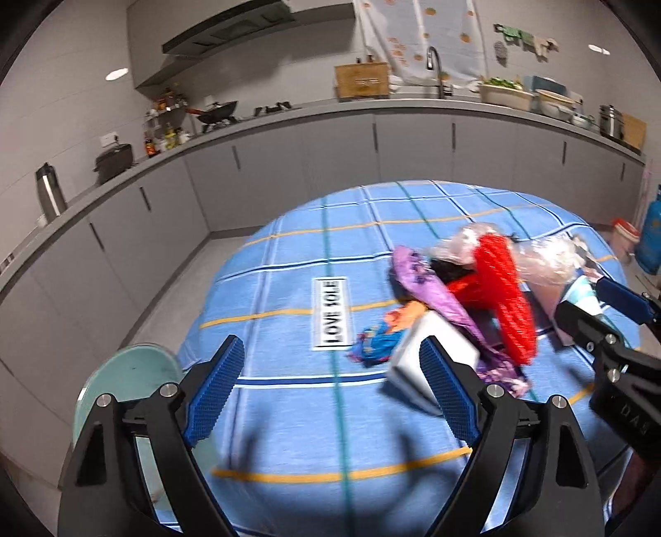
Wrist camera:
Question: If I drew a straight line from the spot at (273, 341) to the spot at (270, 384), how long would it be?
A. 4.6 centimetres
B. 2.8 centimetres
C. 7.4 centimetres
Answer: A.

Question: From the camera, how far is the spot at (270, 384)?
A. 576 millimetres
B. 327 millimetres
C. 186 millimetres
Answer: C.

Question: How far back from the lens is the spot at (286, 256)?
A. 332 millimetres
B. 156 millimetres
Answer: A.

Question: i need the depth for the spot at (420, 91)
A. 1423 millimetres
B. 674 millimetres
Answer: A.

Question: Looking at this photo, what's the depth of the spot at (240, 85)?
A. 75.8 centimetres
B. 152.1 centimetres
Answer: B.

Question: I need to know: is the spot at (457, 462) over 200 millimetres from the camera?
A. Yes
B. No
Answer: B.

